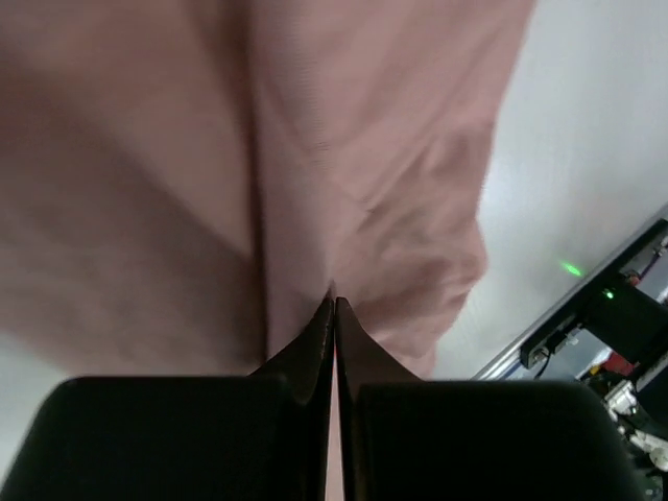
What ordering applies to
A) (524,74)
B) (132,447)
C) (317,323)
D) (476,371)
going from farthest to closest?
(476,371), (524,74), (317,323), (132,447)

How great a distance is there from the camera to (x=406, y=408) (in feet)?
0.10

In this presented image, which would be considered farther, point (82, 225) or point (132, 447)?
point (82, 225)

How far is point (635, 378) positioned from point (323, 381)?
43.6cm

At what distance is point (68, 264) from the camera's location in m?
0.10

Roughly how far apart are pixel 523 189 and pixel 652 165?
17.1 cm

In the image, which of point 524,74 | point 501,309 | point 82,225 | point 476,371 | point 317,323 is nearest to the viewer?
point 82,225

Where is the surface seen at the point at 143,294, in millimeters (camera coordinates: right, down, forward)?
(-54, 11, 114)

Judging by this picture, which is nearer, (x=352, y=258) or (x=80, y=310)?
(x=80, y=310)

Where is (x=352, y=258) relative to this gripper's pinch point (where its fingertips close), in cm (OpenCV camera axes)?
(0.8, -1.6, 0.7)

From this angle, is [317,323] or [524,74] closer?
[317,323]

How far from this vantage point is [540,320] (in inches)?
14.91

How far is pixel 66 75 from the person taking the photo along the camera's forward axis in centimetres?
7.4

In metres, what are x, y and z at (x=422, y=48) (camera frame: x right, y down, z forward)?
(0.026, -0.061, 0.120)

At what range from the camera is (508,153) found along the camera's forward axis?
0.18 metres

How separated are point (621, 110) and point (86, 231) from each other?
0.25 metres

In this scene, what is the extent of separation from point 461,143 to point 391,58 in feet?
0.17

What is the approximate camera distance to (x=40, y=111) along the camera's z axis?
0.07 meters

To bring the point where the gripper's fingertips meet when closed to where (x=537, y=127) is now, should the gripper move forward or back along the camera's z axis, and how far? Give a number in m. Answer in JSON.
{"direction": "forward", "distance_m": 0.030}

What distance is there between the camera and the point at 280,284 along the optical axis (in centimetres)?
14.3

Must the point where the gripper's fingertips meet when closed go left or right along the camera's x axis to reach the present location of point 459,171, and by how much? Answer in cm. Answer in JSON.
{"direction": "right", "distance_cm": 5.2}

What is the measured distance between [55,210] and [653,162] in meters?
0.36

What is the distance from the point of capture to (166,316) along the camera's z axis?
0.403 ft

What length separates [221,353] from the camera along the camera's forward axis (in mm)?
145

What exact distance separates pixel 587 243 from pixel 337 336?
0.29 metres

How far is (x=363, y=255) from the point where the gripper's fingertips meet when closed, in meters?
0.02

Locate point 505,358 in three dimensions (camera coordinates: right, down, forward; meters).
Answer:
(0.163, 0.099, 0.388)
